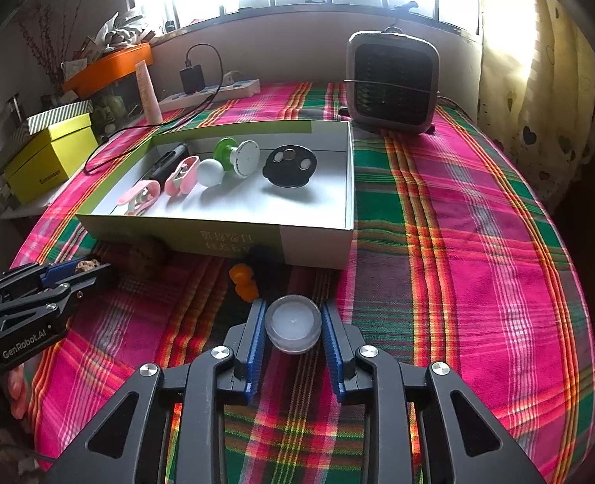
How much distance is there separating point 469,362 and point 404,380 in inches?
2.80

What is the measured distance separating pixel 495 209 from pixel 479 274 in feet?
0.30

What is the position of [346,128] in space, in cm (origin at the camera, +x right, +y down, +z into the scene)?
(4.7, -10.9, 21.1)

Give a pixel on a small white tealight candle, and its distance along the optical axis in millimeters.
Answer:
[293,328], 108 millimeters

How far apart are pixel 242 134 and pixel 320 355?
8.67 inches

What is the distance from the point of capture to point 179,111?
428 millimetres

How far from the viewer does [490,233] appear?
15.6 centimetres

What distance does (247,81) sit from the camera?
0.43m

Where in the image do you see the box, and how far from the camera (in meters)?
(316,245), 0.128 meters

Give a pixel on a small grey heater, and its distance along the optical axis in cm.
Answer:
[391, 88], 22.8 cm

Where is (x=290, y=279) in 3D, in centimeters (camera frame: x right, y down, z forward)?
(-0.4, 2.3, 14.3)

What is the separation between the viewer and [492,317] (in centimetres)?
11.2

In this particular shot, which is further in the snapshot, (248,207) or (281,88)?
(281,88)

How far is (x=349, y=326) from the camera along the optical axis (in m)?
0.10

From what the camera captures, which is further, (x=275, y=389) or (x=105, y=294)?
(x=105, y=294)

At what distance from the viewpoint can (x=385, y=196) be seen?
188 mm

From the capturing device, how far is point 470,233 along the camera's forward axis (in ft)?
0.52

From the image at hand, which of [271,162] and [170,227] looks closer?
[170,227]

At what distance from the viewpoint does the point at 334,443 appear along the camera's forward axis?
8.1 cm

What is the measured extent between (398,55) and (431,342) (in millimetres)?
284
